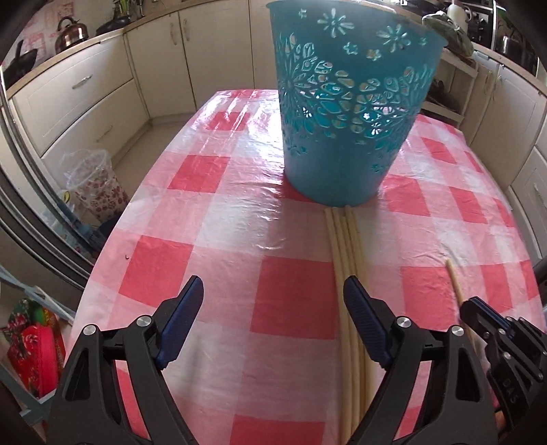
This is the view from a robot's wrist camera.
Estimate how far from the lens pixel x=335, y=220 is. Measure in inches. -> about 6.8 inches
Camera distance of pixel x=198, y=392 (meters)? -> about 0.093 meters
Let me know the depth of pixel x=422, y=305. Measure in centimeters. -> about 12.3 centimeters
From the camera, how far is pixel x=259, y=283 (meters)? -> about 0.142 meters
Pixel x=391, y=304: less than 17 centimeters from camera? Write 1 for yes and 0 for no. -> 1
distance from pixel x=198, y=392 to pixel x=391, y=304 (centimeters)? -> about 14.4 centimeters
